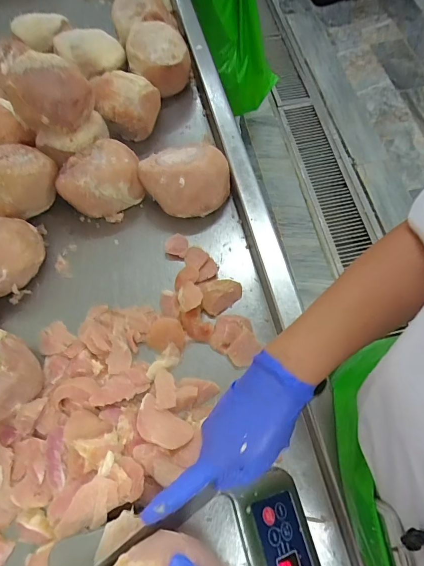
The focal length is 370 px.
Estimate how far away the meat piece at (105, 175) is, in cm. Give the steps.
Endpoints: (72, 206), (134, 153)
Physical span ≈ 14.1 cm
Span in the image = √((134 - 72)² + (206 - 153)²) = 82 px
Depth = focal length · physical span / span in the image = 370 · 14.1 / 82 = 63.6 cm
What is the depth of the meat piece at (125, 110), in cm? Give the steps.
Endpoints: (125, 71), (125, 140)
Physical span ≈ 13.0 cm
Span in the image = 140 - 71 = 69 px
Depth = focal length · physical span / span in the image = 370 · 13.0 / 69 = 69.7 cm
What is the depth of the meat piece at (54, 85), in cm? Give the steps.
Endpoints: (4, 89), (92, 89)
Physical span ≈ 14.3 cm
Span in the image = 92 - 4 = 88 px
Depth = focal length · physical span / span in the image = 370 · 14.3 / 88 = 60.1 cm
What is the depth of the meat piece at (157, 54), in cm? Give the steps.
Endpoints: (162, 21), (163, 98)
Physical span ≈ 15.5 cm
Span in the image = √((163 - 162)² + (98 - 21)²) = 77 px
Depth = focal length · physical span / span in the image = 370 · 15.5 / 77 = 74.5 cm
